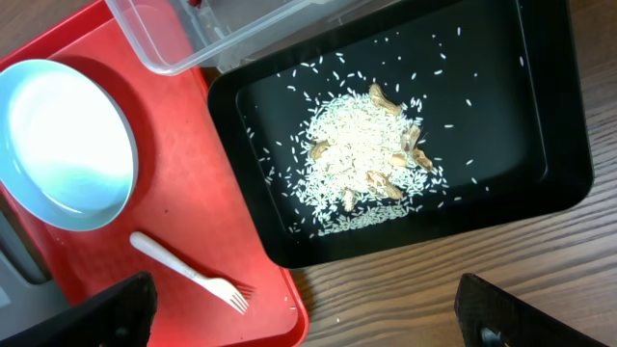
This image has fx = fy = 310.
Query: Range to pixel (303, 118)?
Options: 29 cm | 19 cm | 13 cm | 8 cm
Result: 29 cm
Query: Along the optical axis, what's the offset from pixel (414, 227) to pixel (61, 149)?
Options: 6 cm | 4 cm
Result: 6 cm
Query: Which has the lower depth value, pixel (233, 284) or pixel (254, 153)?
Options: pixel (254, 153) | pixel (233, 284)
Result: pixel (254, 153)
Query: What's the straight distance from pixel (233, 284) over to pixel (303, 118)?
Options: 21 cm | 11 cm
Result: 21 cm
